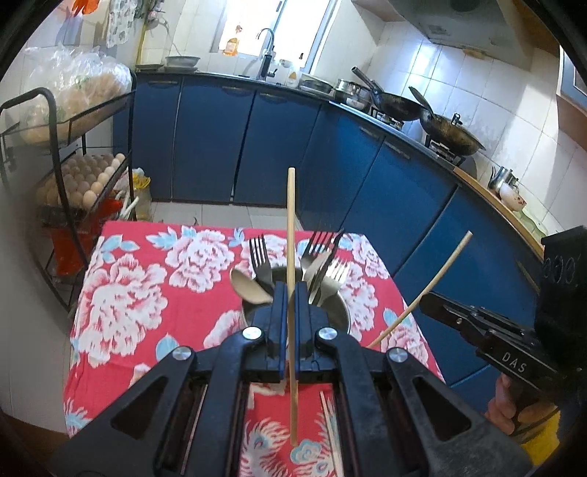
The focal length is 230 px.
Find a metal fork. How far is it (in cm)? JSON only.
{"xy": [259, 257], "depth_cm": 25.0}
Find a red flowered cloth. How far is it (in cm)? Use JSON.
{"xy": [157, 290], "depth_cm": 26.9}
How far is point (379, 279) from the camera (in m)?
0.42
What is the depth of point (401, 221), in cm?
73.0
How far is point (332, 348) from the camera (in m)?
0.07
